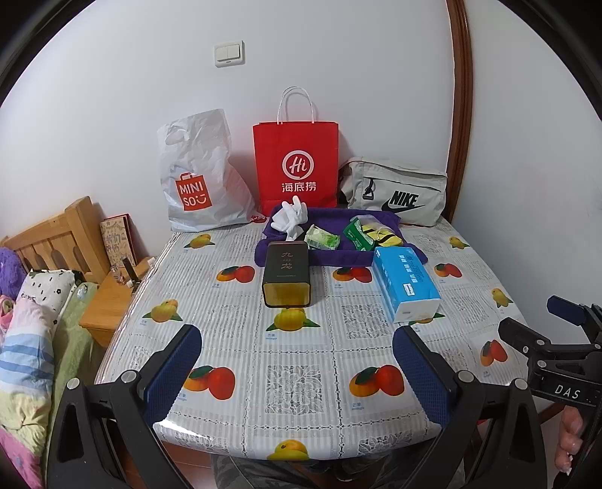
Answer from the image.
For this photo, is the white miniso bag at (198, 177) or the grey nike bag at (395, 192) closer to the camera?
the white miniso bag
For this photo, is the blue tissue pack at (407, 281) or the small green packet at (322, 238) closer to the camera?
the blue tissue pack
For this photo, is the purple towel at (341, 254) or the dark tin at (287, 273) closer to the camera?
the dark tin
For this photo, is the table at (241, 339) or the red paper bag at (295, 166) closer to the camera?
the table
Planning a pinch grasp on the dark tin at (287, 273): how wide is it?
about 3.1 inches
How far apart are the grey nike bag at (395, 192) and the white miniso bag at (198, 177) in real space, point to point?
about 20.9 inches
